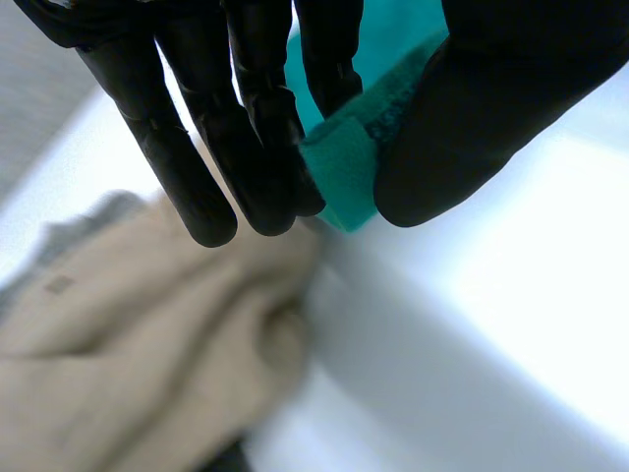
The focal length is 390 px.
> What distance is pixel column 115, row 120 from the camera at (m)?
0.660
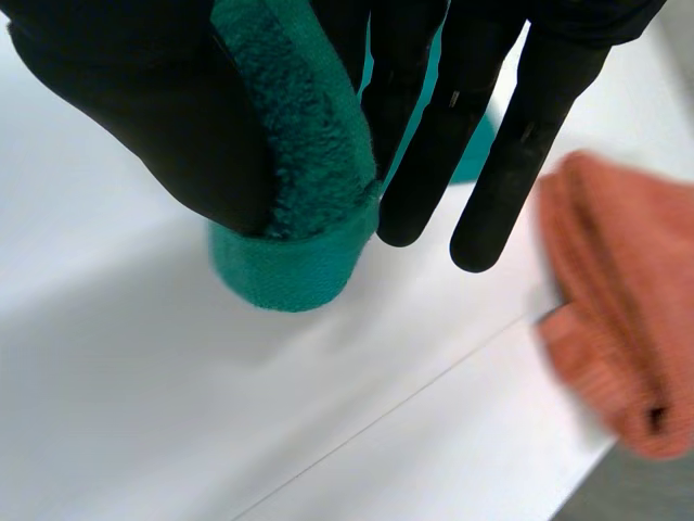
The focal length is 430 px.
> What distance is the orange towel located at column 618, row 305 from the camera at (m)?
0.302
